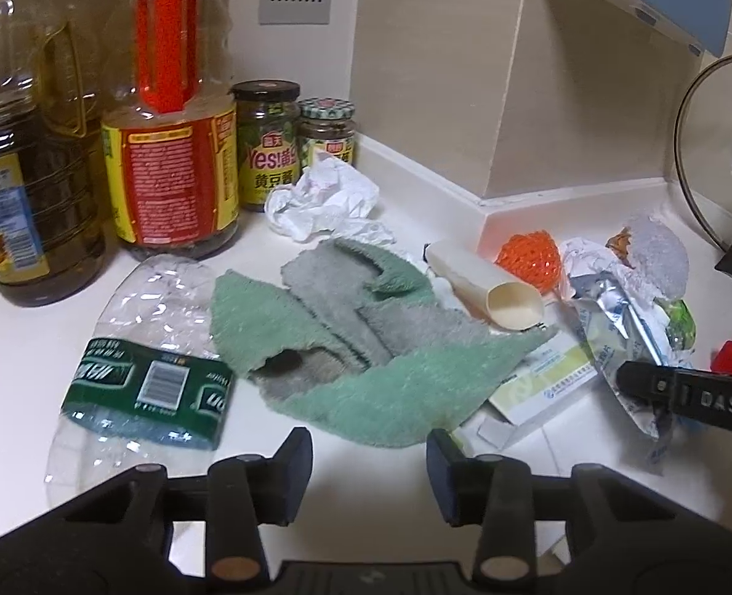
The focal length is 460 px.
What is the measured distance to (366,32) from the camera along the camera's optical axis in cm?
44.3

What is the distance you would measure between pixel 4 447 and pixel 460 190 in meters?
0.401

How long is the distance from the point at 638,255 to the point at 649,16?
0.203 metres

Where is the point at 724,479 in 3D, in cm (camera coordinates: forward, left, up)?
(22.4, -24.7, -12.1)

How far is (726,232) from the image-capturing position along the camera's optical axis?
536mm

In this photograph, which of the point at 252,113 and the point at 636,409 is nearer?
the point at 636,409

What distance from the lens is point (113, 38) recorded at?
0.264 m

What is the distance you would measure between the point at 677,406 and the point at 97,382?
29.2 cm

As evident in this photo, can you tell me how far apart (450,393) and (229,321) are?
0.129 metres

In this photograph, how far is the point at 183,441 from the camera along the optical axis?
0.707 feet

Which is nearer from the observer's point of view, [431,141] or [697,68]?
[431,141]

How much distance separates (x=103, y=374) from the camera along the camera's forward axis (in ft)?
0.720

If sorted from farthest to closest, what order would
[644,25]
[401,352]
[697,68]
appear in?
[697,68]
[644,25]
[401,352]

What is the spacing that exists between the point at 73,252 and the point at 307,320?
213mm

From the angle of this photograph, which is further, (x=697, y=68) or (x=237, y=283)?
(x=697, y=68)

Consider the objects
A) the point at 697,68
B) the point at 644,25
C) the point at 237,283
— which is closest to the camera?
the point at 237,283

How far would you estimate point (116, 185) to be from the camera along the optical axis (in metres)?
0.318

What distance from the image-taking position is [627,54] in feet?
1.233

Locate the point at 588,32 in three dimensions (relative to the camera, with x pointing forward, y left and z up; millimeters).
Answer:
(328, -198, 242)

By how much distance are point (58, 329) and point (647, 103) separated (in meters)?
0.651

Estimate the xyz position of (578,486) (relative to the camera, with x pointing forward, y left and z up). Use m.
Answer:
(0.081, -0.044, -0.038)

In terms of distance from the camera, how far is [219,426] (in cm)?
23.3

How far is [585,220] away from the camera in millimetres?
472
